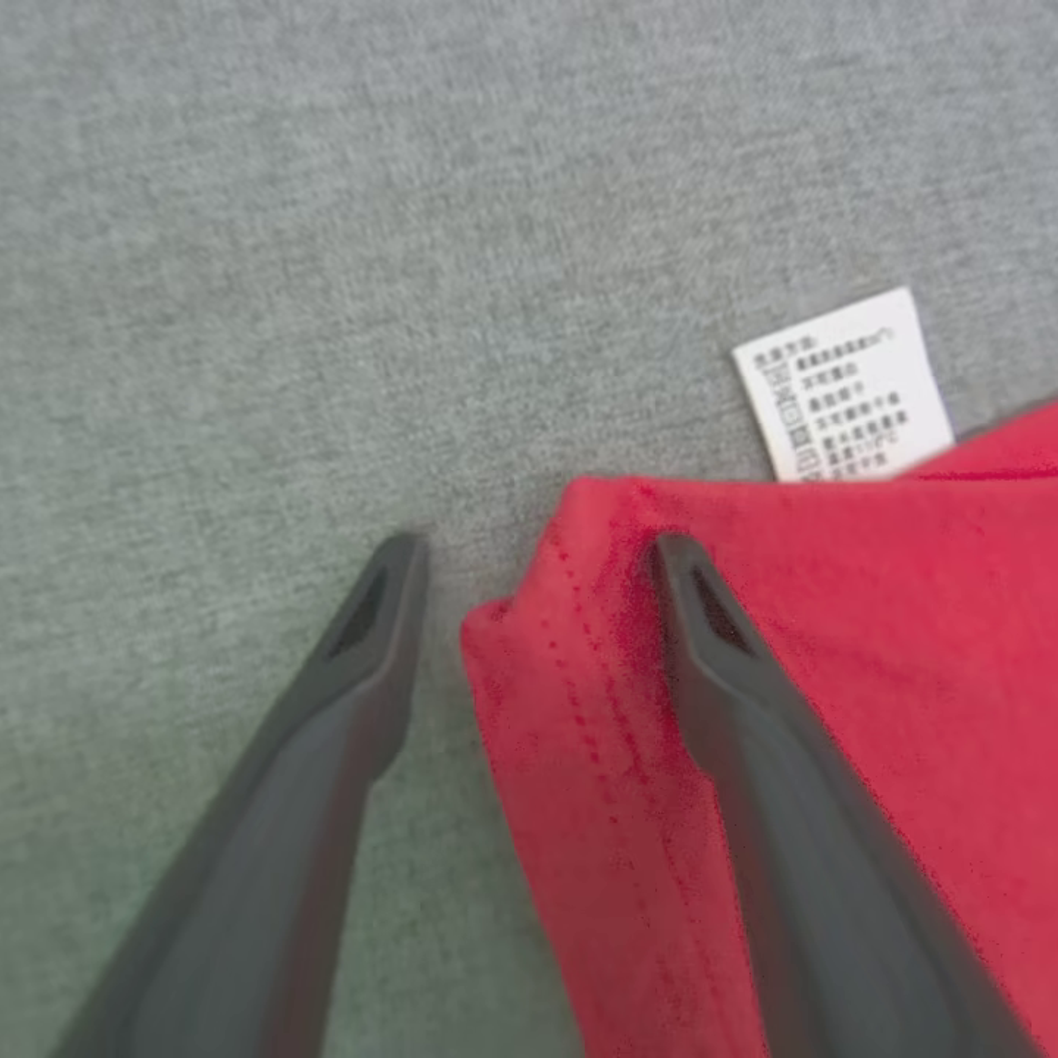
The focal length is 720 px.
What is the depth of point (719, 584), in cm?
8.9
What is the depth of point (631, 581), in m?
0.097
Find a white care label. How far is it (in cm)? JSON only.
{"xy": [838, 372], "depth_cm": 9.7}
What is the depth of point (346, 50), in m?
0.097
